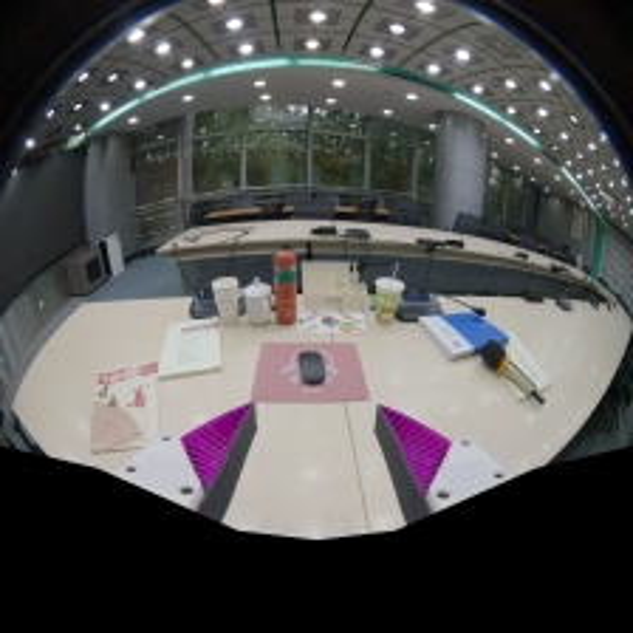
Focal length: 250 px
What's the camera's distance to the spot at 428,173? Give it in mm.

4785 mm.

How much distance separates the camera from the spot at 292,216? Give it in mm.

2998 mm.

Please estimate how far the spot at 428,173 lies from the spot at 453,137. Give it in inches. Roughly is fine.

76 in.

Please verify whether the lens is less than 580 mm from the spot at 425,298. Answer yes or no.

No.

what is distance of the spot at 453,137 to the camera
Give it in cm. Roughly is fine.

289 cm.

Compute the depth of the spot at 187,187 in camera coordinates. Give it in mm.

4128 mm.

